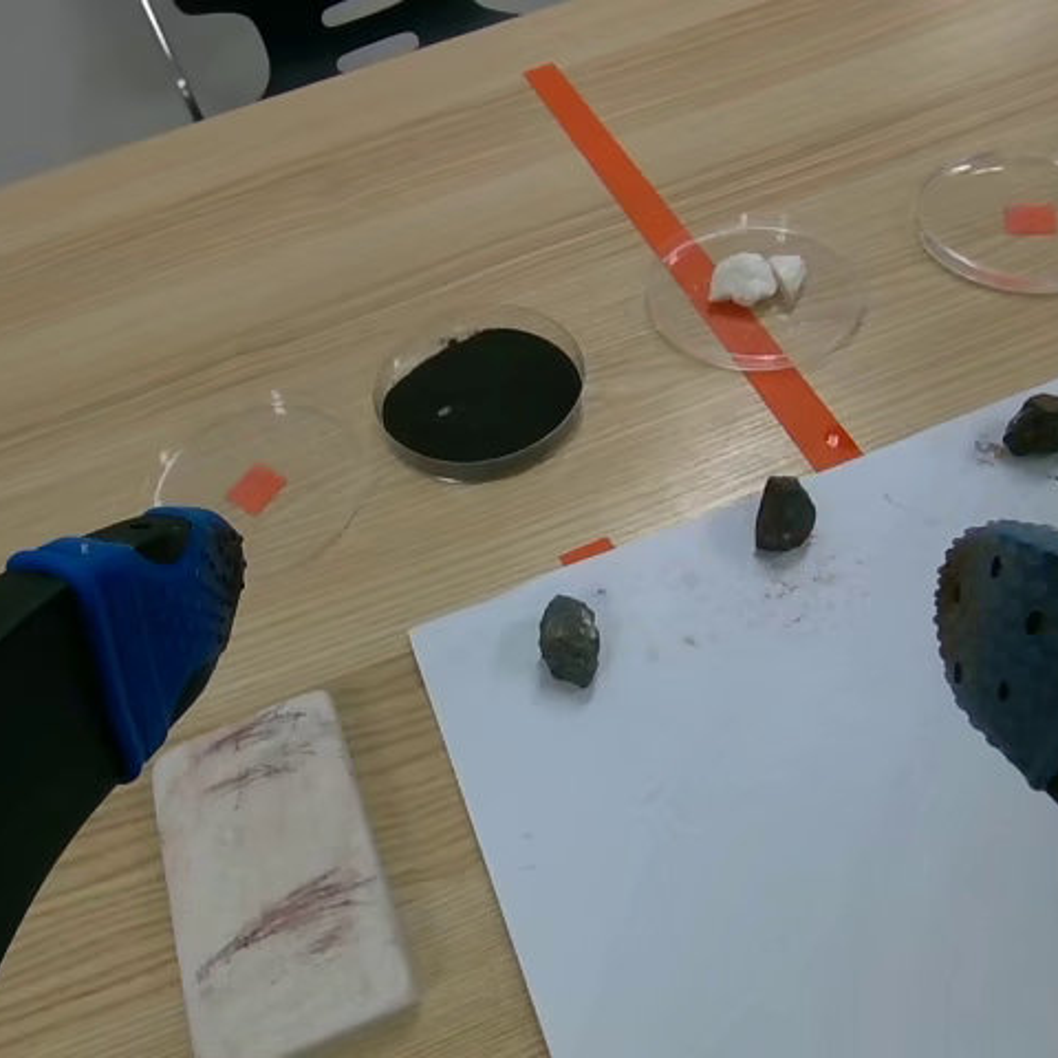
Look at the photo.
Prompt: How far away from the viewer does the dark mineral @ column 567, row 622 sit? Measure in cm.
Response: About 28 cm.

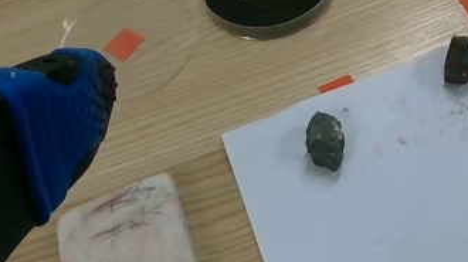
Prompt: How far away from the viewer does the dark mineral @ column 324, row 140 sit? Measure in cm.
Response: About 28 cm.

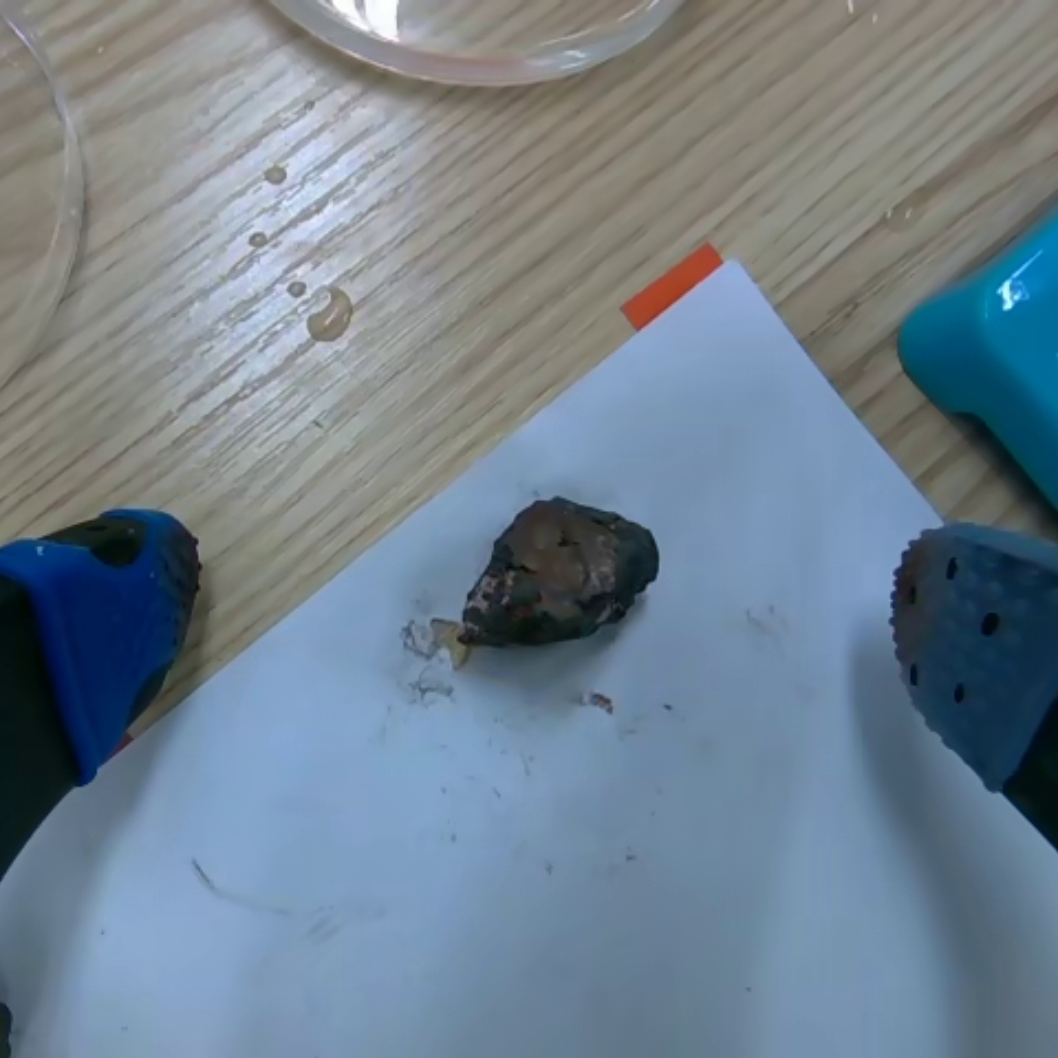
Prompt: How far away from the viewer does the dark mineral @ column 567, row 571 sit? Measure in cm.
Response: About 11 cm.

